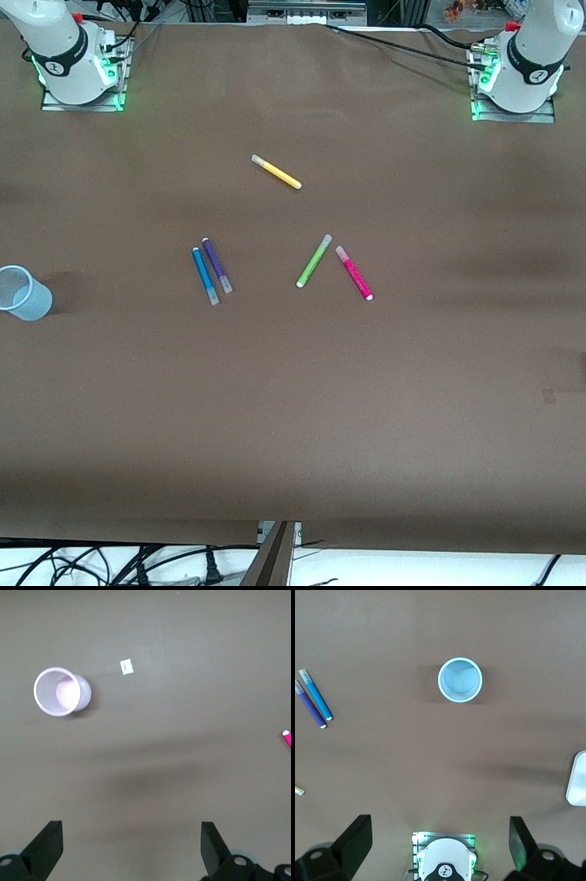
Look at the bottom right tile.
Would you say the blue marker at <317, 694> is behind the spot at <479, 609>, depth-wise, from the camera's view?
yes

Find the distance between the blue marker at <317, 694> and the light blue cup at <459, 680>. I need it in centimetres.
35.6 cm

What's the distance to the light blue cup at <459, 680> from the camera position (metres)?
0.566 m

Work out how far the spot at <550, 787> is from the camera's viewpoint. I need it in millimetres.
644 mm

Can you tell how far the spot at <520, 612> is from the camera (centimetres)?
50.8 cm

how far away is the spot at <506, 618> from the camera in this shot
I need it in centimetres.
51.4 cm

